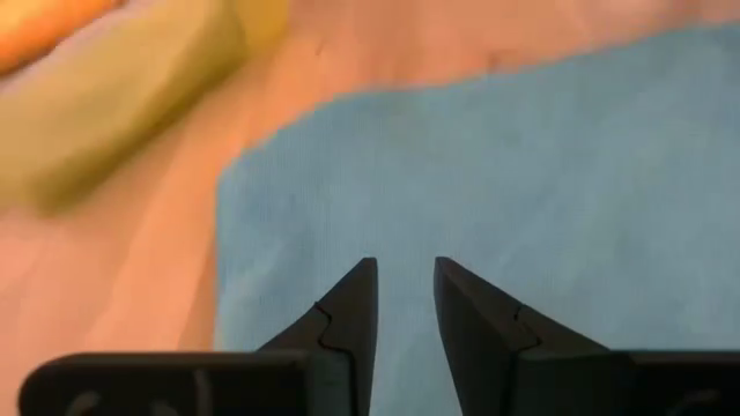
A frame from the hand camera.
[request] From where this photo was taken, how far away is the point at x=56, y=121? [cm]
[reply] Approx. 21.4 centimetres.
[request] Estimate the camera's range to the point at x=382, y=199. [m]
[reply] Approx. 0.188 metres.
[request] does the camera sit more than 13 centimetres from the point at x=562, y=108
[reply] Yes.
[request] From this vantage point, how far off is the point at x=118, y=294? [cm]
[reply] Approx. 17.8 centimetres.
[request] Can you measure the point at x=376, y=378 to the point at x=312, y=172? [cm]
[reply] Approx. 10.9 centimetres.
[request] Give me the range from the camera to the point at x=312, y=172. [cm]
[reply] Approx. 20.3 centimetres.
